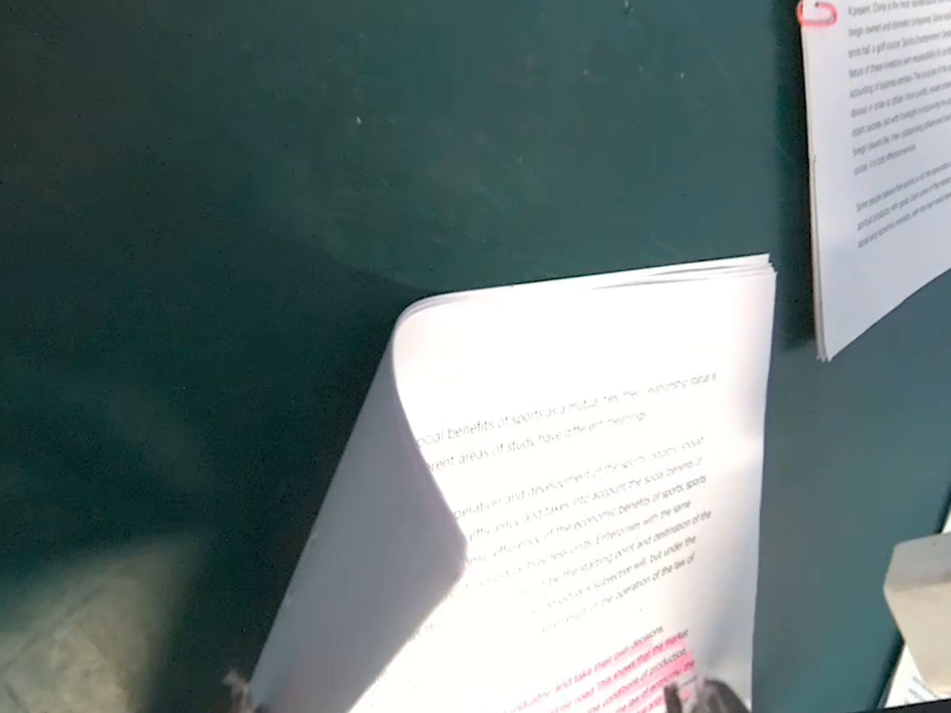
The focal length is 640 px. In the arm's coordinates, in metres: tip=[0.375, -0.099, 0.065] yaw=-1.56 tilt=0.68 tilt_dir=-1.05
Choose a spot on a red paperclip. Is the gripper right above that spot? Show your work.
Red paperclip: at (815, 13)
Where the gripper would land: (337, 557)
Error right in the image ≈ 0.166 m
Error up in the image ≈ 0.128 m
Image right, in the arm's axes = (cos(yaw), sin(yaw)) = (cos(-1.56), sin(-1.56)) = (0.011, -1.000)
Image up, in the arm's axes = (-sin(yaw), cos(yaw)) = (1.000, 0.011)
Move = error right * image right + error up * image up = 0.166 * (0.011, -1.000) + 0.128 * (1.000, 0.011) = (0.130, -0.165) m
Target = tip + move = (0.375, -0.099) + (0.130, -0.165) = (0.505, -0.264) m
Distance to move = sqrt(0.130^2 + (-0.165)^2) = 0.210 m
Lined up (within 0.02 m)? 0.210 >= 0.02, so no
